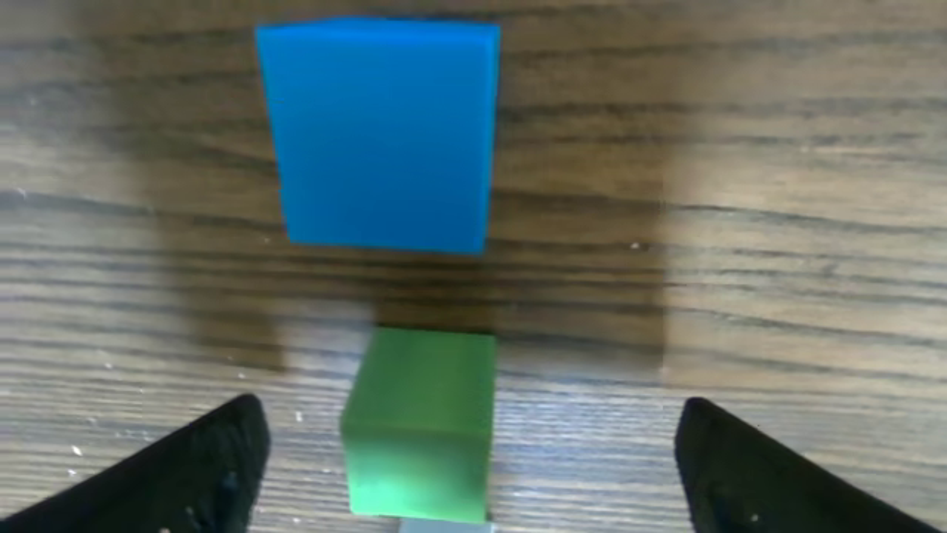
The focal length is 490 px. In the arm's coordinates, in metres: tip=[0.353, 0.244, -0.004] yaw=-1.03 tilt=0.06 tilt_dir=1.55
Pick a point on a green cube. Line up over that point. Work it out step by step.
Green cube: at (422, 422)
Going straight down, the gripper lands at: (472, 420)
Offset right in the image ≈ -0.008 m
Offset up in the image ≈ 0.010 m
Image right, in the arm's axes = (cos(yaw), sin(yaw)) = (cos(-1.03), sin(-1.03)) = (0.515, -0.857)
Image up, in the arm's axes = (-sin(yaw), cos(yaw)) = (0.857, 0.515)
Move = offset right · image right + offset up · image up = -0.008 · (0.515, -0.857) + 0.010 · (0.857, 0.515) = (0.004, 0.012) m
Goal = tip + move = (0.353, 0.244) + (0.004, 0.012) = (0.357, 0.256) m
Distance to move = √(0.004² + 0.012²) = 0.013 m
Lined up before moving (within 0.02 m)? 0.013 < 0.02, so yes
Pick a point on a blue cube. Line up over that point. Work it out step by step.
Blue cube: at (382, 135)
Going straight down, the gripper lands at: (472, 420)
Offset right in the image ≈ -0.011 m
Offset up in the image ≈ 0.059 m
Image right, in the arm's axes = (cos(yaw), sin(yaw)) = (cos(-1.03), sin(-1.03)) = (0.515, -0.857)
Image up, in the arm's axes = (-sin(yaw), cos(yaw)) = (0.857, 0.515)
Move = offset right · image right + offset up · image up = -0.011 · (0.515, -0.857) + 0.059 · (0.857, 0.515) = (0.045, 0.040) m
Goal = tip + move = (0.353, 0.244) + (0.045, 0.040) = (0.398, 0.284) m
Distance to move = √(0.045² + 0.040²) = 0.060 m
Lined up before moving (within 0.02 m)? 0.060 ≥ 0.02, so no
